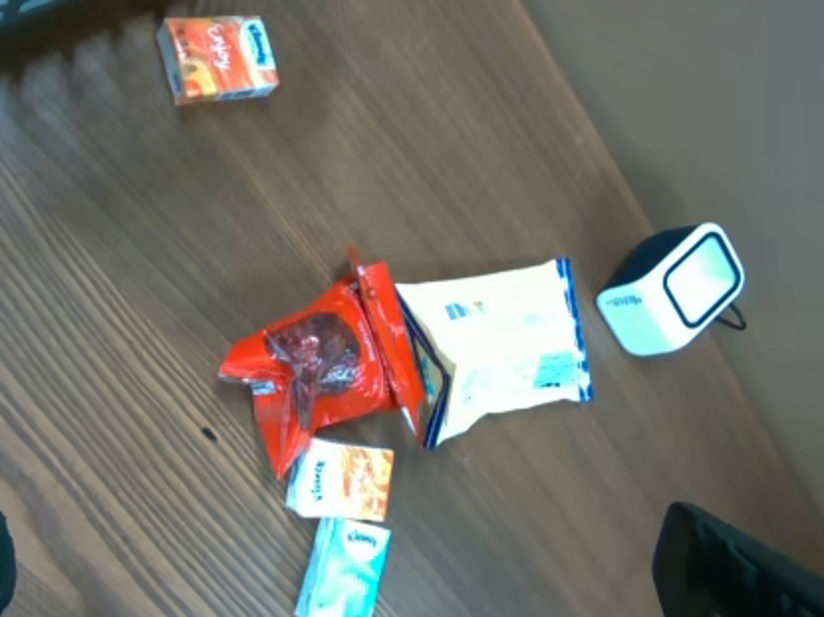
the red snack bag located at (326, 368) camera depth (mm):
435
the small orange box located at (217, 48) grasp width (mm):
74
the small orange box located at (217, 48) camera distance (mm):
437
